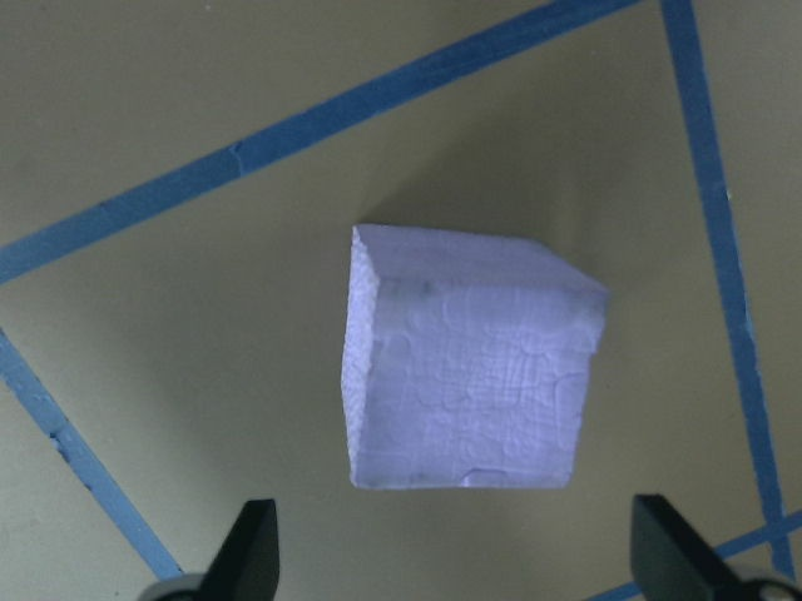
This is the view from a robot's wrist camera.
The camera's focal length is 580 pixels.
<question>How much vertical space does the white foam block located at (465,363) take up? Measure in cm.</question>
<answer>6.2</answer>
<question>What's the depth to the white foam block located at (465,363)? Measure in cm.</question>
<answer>14.2</answer>
